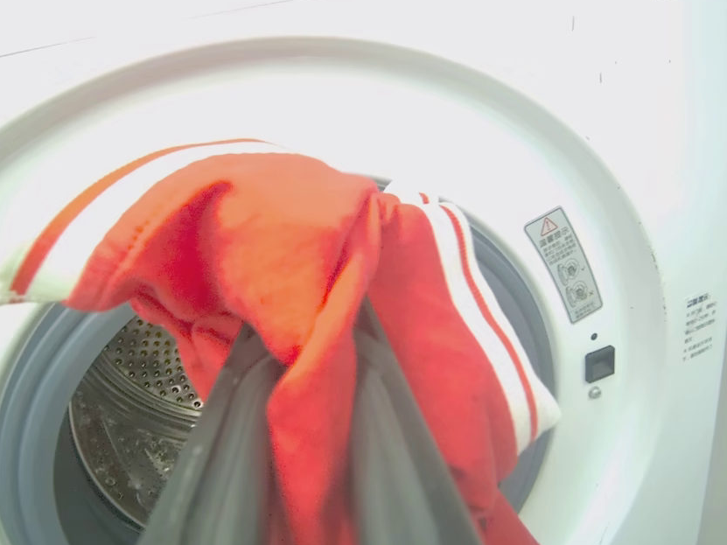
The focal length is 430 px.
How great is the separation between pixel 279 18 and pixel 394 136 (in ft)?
0.25

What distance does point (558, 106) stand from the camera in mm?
223

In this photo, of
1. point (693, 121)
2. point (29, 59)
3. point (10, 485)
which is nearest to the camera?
point (29, 59)

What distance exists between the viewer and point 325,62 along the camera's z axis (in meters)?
0.19

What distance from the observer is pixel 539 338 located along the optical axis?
290mm

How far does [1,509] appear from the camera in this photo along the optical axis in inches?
8.30

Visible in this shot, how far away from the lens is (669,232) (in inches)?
10.76

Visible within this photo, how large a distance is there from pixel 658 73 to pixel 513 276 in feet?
0.43

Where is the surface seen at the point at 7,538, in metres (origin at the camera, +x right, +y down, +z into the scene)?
(-0.193, 0.146, 0.217)

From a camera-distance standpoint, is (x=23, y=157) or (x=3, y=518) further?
(x=3, y=518)

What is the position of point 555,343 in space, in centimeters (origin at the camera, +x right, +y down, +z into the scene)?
(12.4, 4.6, 30.0)

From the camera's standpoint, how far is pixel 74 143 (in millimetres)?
169

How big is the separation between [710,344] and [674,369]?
0.04 meters

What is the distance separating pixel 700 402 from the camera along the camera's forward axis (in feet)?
1.10

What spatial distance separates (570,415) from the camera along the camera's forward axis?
32.6 centimetres

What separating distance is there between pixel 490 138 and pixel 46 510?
1.019 ft

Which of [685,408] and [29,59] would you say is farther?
[685,408]
